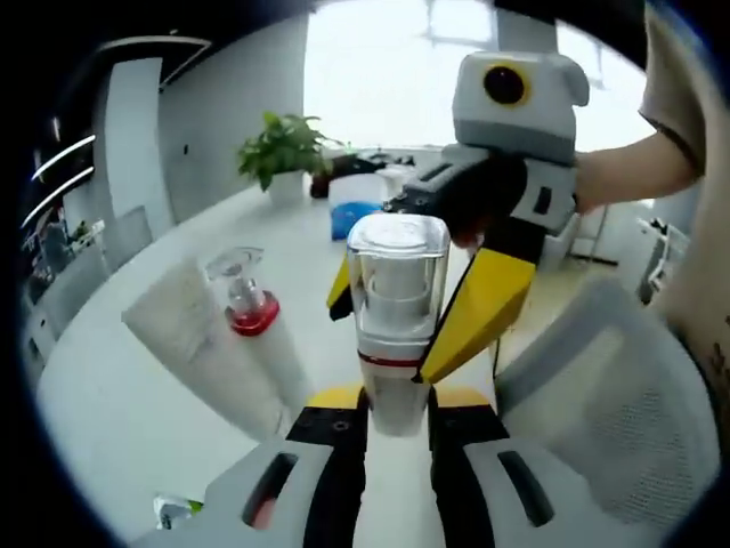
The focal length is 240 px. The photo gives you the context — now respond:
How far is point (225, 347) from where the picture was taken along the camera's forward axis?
0.118 metres

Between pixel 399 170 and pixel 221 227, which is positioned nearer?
pixel 221 227

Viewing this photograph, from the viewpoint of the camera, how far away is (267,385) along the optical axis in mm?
160

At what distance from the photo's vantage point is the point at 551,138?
89 millimetres

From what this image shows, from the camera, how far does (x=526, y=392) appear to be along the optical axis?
0.696 feet

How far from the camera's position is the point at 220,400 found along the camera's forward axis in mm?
107

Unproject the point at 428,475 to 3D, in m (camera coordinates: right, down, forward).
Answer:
(0.034, 0.168, 0.158)

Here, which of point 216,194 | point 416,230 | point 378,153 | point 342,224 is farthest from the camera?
point 216,194

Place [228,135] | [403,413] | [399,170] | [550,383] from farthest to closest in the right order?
1. [228,135]
2. [399,170]
3. [550,383]
4. [403,413]

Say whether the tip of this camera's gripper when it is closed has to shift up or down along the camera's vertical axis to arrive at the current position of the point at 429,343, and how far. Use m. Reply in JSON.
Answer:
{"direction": "up", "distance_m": 0.032}

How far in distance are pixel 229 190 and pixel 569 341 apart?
290.8 centimetres

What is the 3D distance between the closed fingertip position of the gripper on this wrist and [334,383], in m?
0.143

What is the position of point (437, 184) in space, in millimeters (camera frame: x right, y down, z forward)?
(24, -47, 110)

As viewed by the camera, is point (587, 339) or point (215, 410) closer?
point (215, 410)

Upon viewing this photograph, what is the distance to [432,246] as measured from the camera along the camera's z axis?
0.212 feet

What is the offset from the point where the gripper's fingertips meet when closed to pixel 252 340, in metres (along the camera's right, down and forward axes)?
(-0.088, -0.011, 0.015)

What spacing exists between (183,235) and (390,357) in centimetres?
96.2

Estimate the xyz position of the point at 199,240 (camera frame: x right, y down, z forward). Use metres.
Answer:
(-0.599, -0.129, 0.582)

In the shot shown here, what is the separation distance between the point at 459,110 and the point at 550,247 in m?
0.097

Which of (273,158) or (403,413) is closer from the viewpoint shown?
(403,413)

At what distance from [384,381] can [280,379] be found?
0.425ft

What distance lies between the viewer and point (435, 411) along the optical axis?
8.5cm

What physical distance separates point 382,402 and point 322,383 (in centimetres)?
17.7

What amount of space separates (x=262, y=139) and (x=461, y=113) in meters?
0.815

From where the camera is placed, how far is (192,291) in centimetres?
9.6

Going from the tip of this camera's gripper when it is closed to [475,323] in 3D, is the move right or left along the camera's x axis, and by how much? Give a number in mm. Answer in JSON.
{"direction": "right", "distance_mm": 28}

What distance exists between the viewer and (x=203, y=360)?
0.322ft
